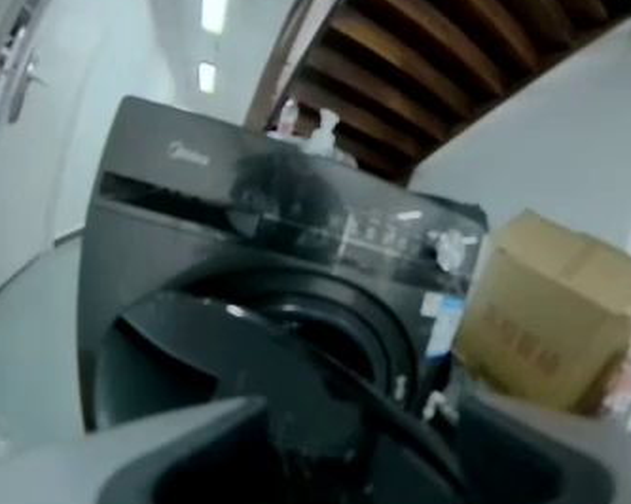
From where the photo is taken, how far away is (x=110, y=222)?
299 mm

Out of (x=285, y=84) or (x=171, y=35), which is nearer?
(x=285, y=84)

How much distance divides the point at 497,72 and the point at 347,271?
1900mm

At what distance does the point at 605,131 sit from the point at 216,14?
298.6cm

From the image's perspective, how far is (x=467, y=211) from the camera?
1.340 metres

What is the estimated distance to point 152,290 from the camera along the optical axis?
0.319 metres

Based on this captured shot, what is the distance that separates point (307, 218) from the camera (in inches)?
13.71

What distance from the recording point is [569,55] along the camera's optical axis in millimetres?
1076

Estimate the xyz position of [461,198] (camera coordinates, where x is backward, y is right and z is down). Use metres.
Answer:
(-1.874, 1.049, -0.403)

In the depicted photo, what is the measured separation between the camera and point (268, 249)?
1.125 ft

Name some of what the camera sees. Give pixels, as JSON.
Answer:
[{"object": "dark door glass", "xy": [321, 419]}]

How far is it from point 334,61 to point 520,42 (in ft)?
3.604

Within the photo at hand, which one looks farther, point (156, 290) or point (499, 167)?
point (499, 167)

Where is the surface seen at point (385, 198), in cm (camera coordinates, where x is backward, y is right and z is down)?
(-37.2, 9.3, -7.4)

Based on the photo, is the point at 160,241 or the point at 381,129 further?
the point at 381,129

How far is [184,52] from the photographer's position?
3.170 m

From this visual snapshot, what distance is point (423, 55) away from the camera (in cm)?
145.0

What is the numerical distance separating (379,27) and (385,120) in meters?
0.716
